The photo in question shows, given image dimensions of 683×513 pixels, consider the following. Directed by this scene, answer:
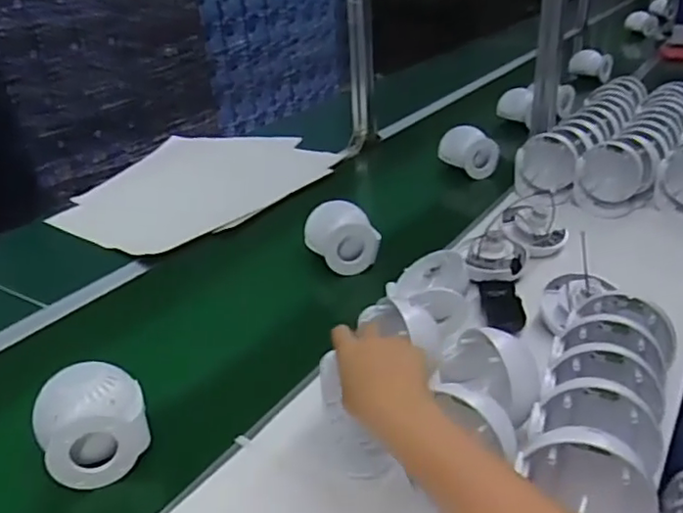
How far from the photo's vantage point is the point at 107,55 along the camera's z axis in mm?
2336

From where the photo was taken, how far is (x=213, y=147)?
1.431m

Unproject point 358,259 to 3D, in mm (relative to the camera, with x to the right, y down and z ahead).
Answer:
(27, 5, 984)

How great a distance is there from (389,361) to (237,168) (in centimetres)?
91.8

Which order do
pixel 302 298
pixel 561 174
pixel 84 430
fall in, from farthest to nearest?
pixel 561 174
pixel 302 298
pixel 84 430

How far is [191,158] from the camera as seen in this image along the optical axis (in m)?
1.397

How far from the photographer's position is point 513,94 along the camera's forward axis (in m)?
1.529

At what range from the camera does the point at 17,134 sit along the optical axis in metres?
2.148

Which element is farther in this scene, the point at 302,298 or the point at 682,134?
the point at 682,134

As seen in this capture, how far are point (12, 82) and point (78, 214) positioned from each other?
1146 mm

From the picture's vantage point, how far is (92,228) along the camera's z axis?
4.022ft

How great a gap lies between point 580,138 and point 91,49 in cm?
185.5

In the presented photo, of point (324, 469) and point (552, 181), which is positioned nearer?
point (324, 469)

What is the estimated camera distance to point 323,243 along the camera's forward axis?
96.8cm

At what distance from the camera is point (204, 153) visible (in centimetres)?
140.9

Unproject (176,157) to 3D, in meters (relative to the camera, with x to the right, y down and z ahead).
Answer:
(-0.372, -0.224, 1.395)

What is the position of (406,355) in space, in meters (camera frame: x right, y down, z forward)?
(0.059, 0.090, 0.563)

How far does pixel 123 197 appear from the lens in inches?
50.98

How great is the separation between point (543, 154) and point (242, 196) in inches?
24.04

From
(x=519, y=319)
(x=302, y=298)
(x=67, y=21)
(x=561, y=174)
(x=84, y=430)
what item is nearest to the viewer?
(x=84, y=430)

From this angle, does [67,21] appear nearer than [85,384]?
No

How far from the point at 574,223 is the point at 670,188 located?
0.171m

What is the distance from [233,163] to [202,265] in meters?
0.396
